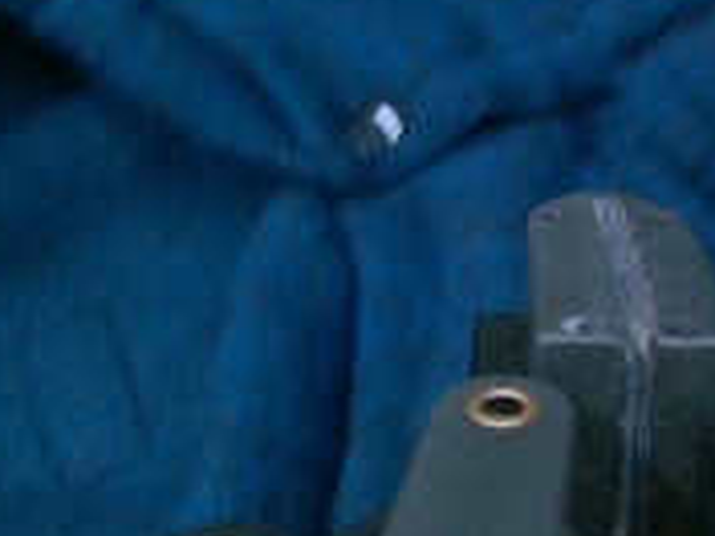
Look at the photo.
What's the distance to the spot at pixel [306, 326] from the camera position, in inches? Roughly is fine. 7 in.
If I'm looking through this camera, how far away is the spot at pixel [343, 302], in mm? The spot at pixel [343, 302] sits about 184 mm away.
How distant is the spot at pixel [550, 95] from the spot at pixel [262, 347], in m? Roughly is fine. It's about 0.08 m.
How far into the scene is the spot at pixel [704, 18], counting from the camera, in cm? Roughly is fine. 17 cm from the camera.
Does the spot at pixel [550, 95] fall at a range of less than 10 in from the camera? yes
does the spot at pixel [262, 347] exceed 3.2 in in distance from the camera yes
